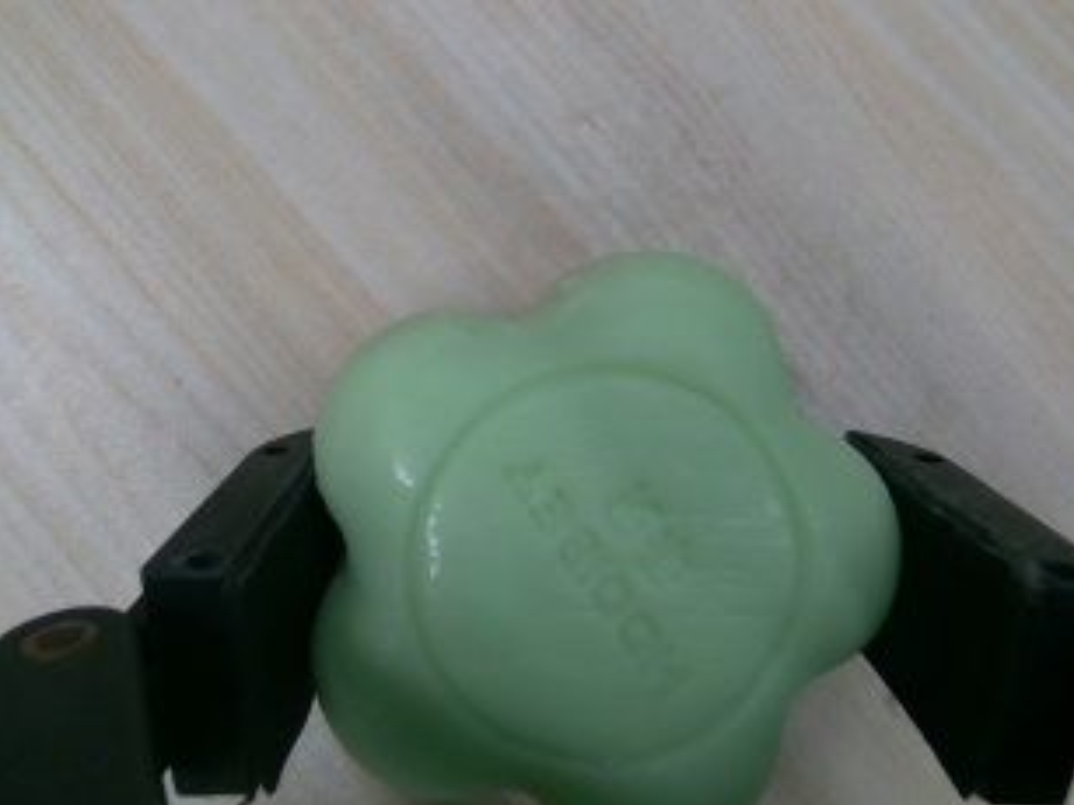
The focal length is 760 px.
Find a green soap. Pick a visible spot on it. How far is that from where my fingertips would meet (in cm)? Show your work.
Where the fingertips would meet: pixel (573, 464), depth ≈ 11.2 cm
Green soap: pixel (620, 533), depth ≈ 6.4 cm
Forward = object depth − fingertip depth = 6.4 − 11.2 = -4.8 cm
Right of the fingertips ≈ 0.0 cm
Down from the fingertips ≈ 0.3 cm
Distance = √(forward² + right² + down²) = √((-4.8)² + 0.0² + 0.3²) = 4.8 cm
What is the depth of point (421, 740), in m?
0.066
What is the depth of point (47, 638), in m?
0.063
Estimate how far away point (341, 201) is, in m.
0.108
